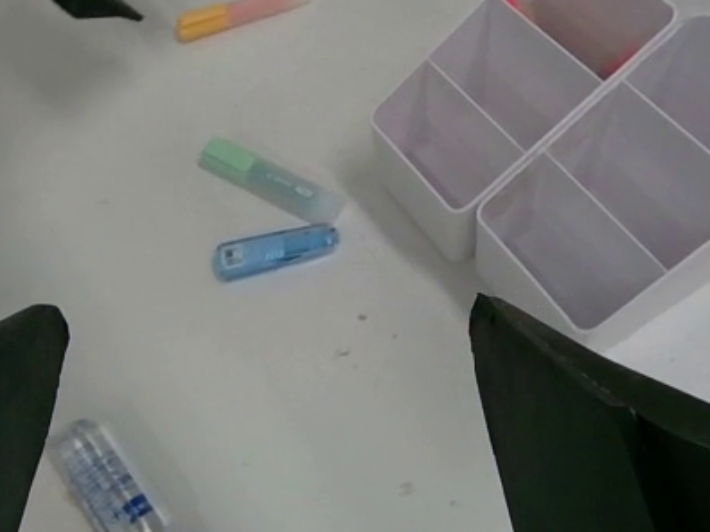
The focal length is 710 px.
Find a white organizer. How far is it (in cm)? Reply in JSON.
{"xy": [588, 148], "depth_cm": 41.6}
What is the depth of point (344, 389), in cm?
43.7
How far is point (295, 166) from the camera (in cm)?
52.5
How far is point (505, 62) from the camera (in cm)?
44.9
